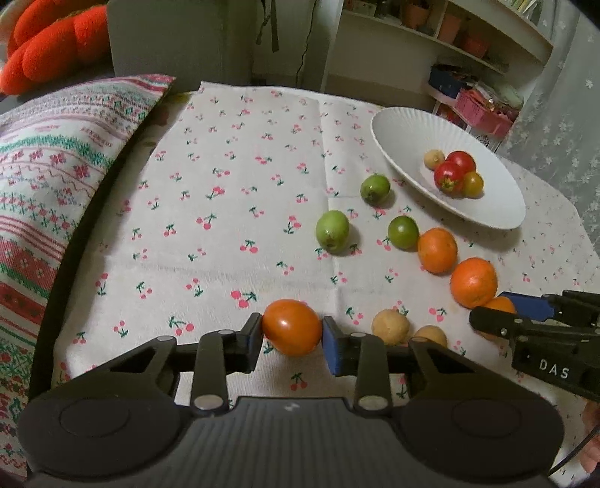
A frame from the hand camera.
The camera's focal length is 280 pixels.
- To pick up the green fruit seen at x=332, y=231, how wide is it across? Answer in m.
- About 0.025 m.
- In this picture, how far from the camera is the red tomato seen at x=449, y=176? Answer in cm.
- About 25.6 cm.
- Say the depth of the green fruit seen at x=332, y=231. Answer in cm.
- About 20.4 cm.
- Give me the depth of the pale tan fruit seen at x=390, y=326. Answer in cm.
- About 16.8 cm.
